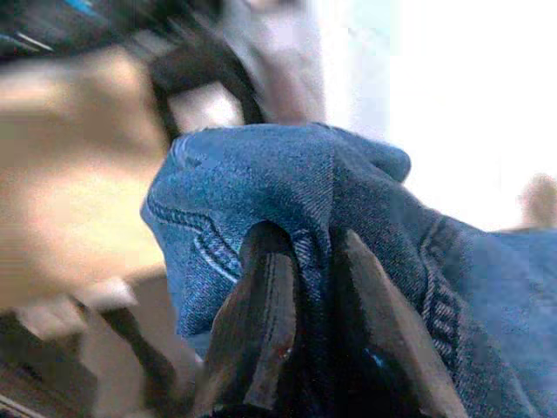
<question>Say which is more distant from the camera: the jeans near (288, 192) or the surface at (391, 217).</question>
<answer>The surface at (391, 217)</answer>
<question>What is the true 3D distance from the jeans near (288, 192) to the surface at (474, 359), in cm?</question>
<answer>6.3 cm</answer>
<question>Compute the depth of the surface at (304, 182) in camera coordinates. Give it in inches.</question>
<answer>3.7 in</answer>
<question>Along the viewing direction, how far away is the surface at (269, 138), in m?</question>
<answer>0.111 m</answer>
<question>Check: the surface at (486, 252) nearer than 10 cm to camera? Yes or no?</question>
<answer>No</answer>
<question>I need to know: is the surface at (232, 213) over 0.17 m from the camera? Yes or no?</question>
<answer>No</answer>
